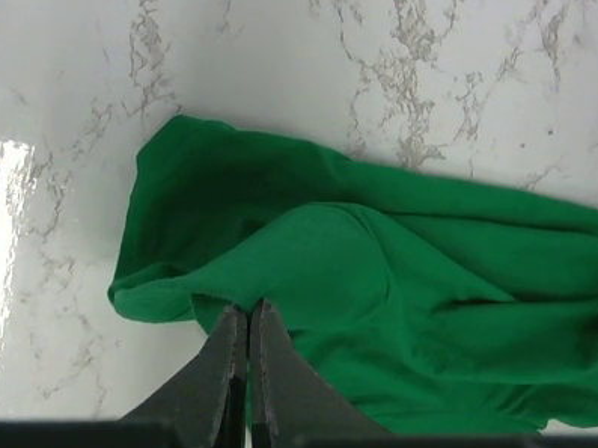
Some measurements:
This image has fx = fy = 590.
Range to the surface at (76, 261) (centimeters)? 32.3 cm.
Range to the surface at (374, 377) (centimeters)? 39.0 cm.
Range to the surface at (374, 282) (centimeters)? 36.6 cm.
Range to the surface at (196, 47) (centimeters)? 32.7 cm.
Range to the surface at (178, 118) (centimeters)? 32.4 cm.
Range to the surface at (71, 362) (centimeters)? 33.0 cm.
